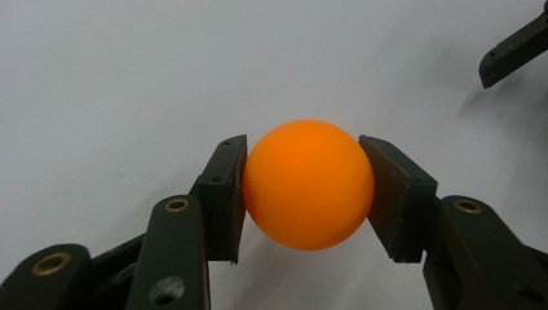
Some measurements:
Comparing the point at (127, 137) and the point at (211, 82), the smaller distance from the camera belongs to the point at (127, 137).
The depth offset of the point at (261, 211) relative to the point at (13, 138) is -7 centimeters.
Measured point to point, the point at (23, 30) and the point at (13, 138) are 10 centimeters apart.
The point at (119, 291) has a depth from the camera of 6 centimeters.
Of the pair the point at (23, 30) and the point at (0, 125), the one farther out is the point at (23, 30).
